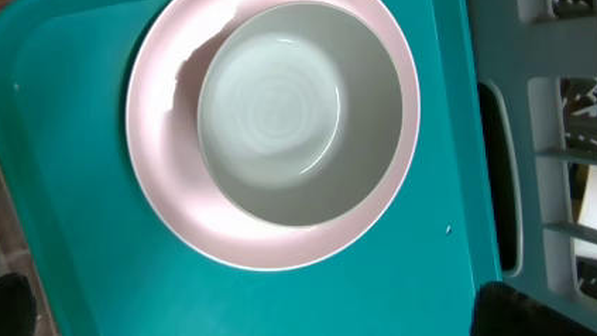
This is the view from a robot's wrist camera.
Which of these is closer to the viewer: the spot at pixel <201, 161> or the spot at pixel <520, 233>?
spot at pixel <201, 161>
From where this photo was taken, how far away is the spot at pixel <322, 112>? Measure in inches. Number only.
11.8
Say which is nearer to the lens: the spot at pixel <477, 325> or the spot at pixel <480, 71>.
spot at pixel <477, 325>
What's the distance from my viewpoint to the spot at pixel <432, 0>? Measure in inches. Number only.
12.7
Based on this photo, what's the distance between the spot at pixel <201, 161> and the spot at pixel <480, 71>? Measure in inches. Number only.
8.1
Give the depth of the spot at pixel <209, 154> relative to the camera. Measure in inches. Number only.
10.0
